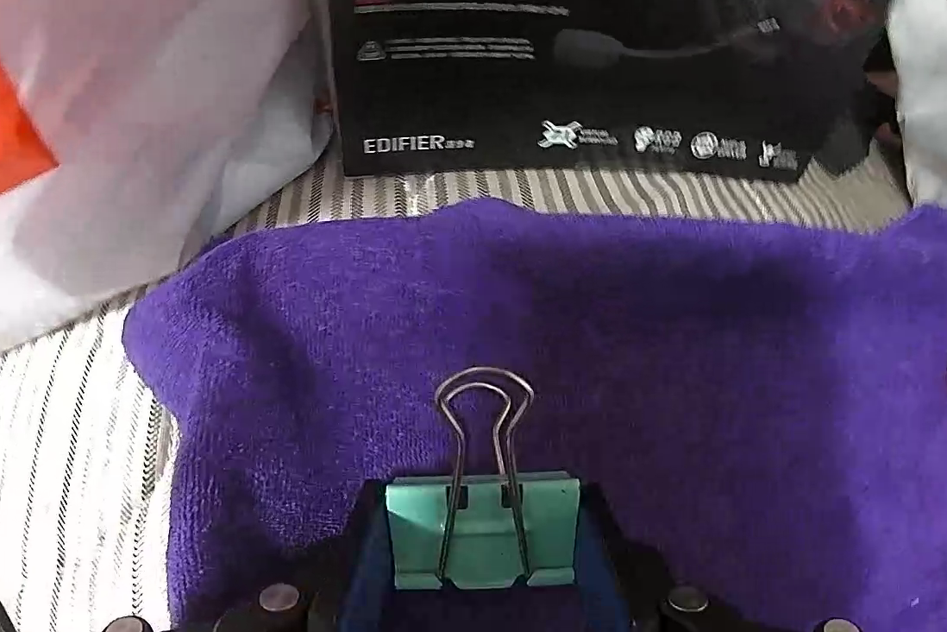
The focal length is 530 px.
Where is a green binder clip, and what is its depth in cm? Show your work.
Pixel: (473, 533)
Edges: (414, 478), (573, 478)
Size in pixels = 573 - 414 = 159 px
Real size ≈ 3.4 cm
Depth = focal length * real size / size in pixels = 530 * 3.4 / 159 = 11.3 cm
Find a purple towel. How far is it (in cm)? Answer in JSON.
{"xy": [751, 388], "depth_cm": 14.8}
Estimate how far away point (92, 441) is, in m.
0.132
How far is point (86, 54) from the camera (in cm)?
7.2
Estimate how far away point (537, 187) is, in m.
0.192
